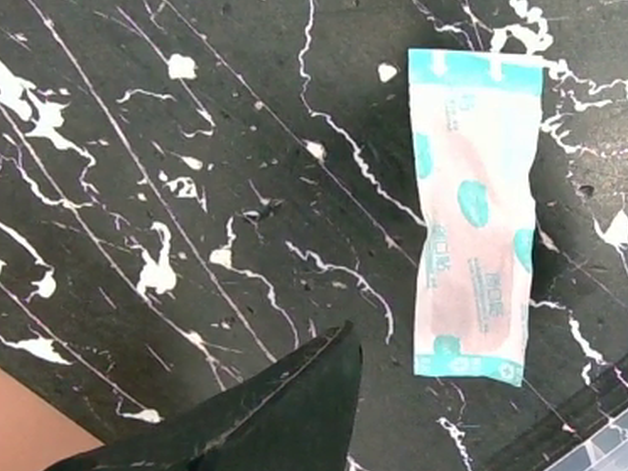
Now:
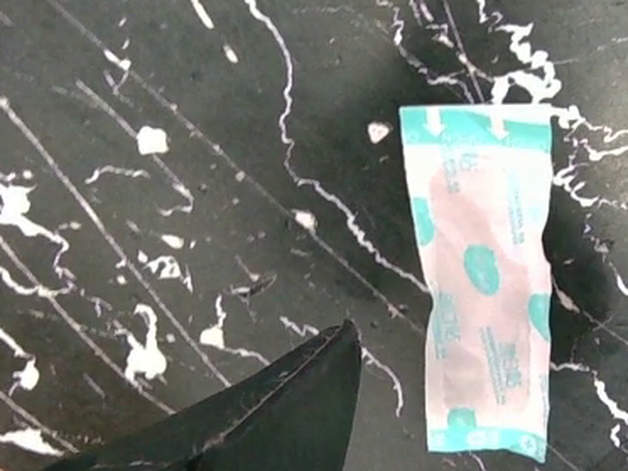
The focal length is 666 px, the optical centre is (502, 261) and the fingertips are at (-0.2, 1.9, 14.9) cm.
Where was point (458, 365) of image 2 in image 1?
[446, 294]
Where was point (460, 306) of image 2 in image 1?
[452, 237]
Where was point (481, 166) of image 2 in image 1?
[479, 107]
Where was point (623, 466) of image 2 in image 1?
[592, 405]
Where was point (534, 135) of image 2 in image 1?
[528, 80]
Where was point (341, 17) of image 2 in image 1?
out of view
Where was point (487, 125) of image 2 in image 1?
[486, 70]
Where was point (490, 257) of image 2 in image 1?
[482, 192]
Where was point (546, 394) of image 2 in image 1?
[525, 323]
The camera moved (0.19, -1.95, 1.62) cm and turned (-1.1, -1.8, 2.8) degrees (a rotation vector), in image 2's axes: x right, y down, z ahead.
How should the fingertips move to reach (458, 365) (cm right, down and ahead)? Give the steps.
In image 1: (446, 294)
Lens distortion: small
Without the rotation = (446, 294) rotated by (1.1, 1.8, -2.8) degrees = (468, 283)
Disparity in y = 283 - 365 = -82 px
Pixels from centre = 283 - 261 = 22 px
Depth = (focal length · move down - pixels from centre · move ahead) / disparity = (666 · (-1.95) - 22 · 1.62) / (-82) = (-1298.7 - 35.64) / (-82) = -1334.34 / (-82) = 16.3 cm
Right of the camera = (x - centre x) · depth / focal length = (458 - 502) · 16.3 / 666 = -1.1 cm
Down from the camera = (y - centre y) · depth / focal length = (365 - 261) · 16.3 / 666 = 2.5 cm
Offset = (right, down, depth) - fingertips = (-1.1, 2.5, 16.3) - (-0.2, 1.9, 14.9) = (-0.9, 0.6, 1.4) cm
Would the fingertips close on that exact spot? maybe
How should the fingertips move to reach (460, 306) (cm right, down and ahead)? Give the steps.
In image 1: (452, 237)
Lens distortion: small
Without the rotation = (452, 237) rotated by (1.1, 1.8, -2.8) degrees = (472, 226)
Disparity in y = 226 - 306 = -80 px
Pixels from centre = 226 - 261 = -35 px
Depth = (focal length · move down - pixels from centre · move ahead) / disparity = (666 · (-1.95) - (-35) · 1.62) / (-80) = (-1298.7 - (-56.7)) / (-80) = -1242 / (-80) = 15.5 cm
Right of the camera = (x - centre x) · depth / focal length = (460 - 502) · 15.5 / 666 = -1.0 cm
Down from the camera = (y - centre y) · depth / focal length = (306 - 261) · 15.5 / 666 = 1.0 cm
Offset = (right, down, depth) - fingertips = (-1.0, 1.0, 15.5) - (-0.2, 1.9, 14.9) = (-0.8, -0.9, 0.6) cm
Would the fingertips close on that exact spot? maybe
